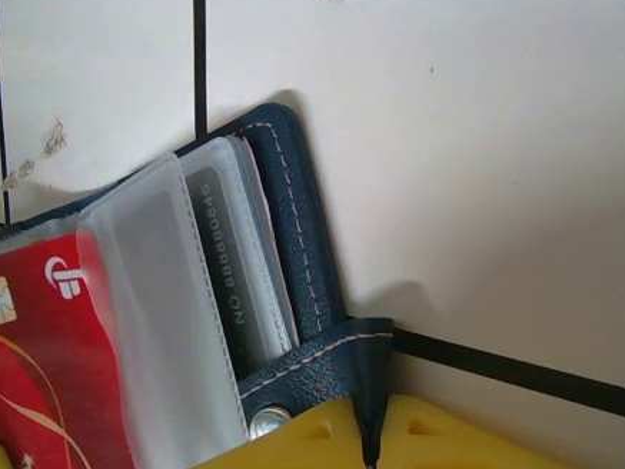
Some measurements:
- If the robot clears objects from right to left in the image, which does it pick first, the wallet located at (190, 408) or the red credit card located at (6, 341)?
- The wallet
- Camera's view: is rightward or leftward the way to push the red credit card located at (6, 341) so it ends up touching the wallet located at (190, 408)?
- Rightward
